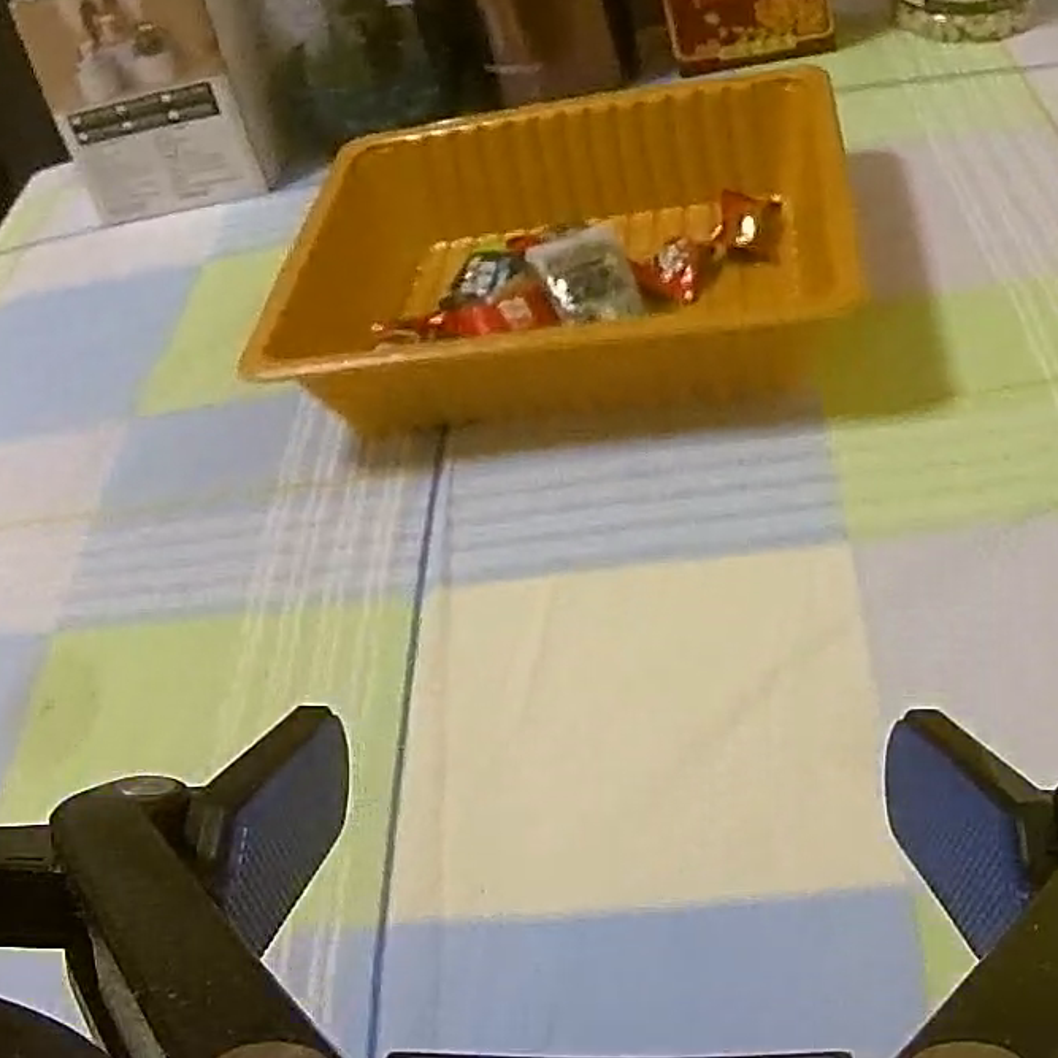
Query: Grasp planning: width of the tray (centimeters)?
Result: 26.9 cm
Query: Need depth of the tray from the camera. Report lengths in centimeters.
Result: 64.8 cm
